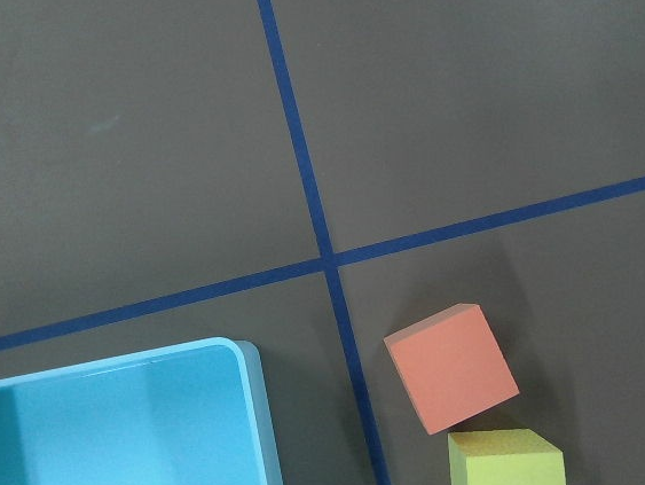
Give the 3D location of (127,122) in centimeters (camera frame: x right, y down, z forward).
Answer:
(-14.9, -9.2, 41.3)

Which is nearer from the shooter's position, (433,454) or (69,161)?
(433,454)

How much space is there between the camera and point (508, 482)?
1.052 ft

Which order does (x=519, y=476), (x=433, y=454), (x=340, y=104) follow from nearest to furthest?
(x=519, y=476)
(x=433, y=454)
(x=340, y=104)

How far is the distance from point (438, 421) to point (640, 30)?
33.4 cm

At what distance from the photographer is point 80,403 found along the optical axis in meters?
0.394

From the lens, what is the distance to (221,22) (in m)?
0.417

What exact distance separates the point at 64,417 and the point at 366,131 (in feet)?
1.014

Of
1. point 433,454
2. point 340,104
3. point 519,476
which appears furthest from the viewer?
point 340,104

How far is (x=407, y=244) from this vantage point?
39.7 cm

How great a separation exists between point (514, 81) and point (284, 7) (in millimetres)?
186

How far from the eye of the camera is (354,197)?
1.318 feet

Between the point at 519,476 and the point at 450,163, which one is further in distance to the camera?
the point at 450,163

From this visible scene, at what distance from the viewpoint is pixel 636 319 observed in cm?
38.6

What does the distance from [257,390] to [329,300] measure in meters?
0.090

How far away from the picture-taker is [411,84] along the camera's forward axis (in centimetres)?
40.8

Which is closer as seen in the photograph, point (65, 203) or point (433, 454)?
point (433, 454)

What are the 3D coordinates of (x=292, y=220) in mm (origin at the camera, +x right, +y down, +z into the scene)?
(-22, -16, 402)

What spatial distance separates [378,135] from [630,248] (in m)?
0.206

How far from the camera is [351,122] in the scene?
407mm

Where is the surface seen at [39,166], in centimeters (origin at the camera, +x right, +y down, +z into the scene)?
(-21.6, -5.8, 41.3)

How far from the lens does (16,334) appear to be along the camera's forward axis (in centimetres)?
40.2

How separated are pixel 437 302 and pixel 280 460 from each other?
16.4 cm
